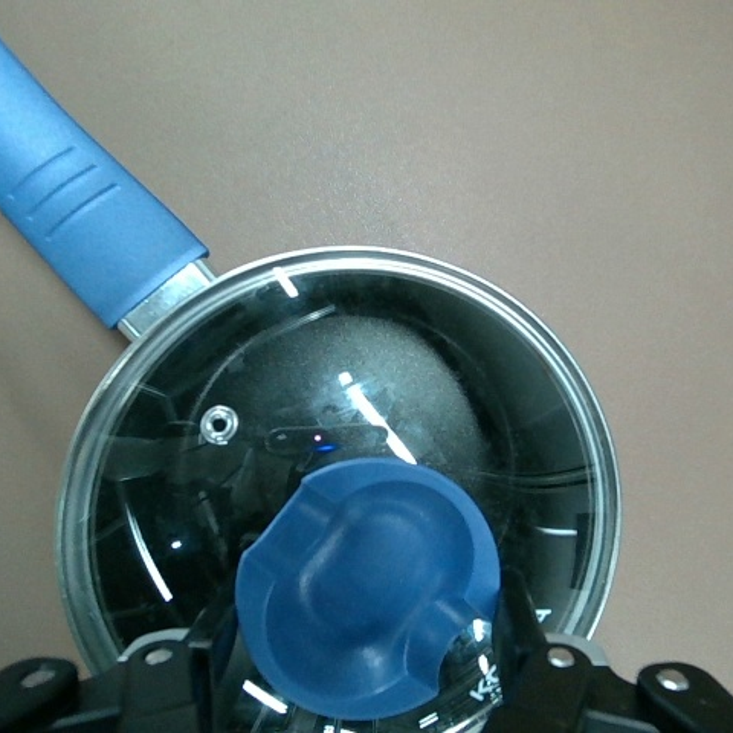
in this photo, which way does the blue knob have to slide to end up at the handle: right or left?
Left.
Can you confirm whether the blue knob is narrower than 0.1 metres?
Yes.
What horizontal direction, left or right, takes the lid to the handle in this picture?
Left.
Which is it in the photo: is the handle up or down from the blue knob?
Up.
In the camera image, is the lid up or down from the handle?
Down.
